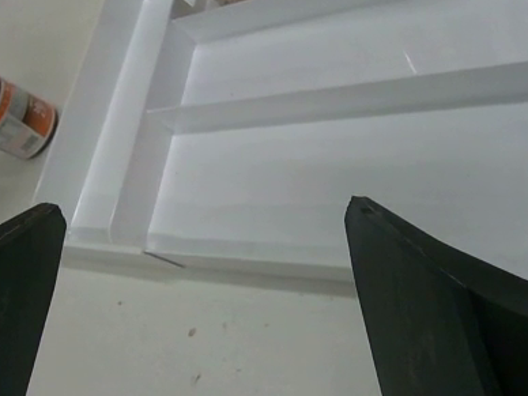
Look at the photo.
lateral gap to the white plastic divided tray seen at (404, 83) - Right: 10.4 cm
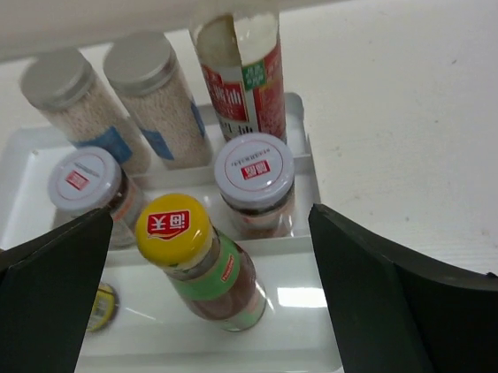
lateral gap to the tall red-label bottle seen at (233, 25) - Right: 1.4 cm
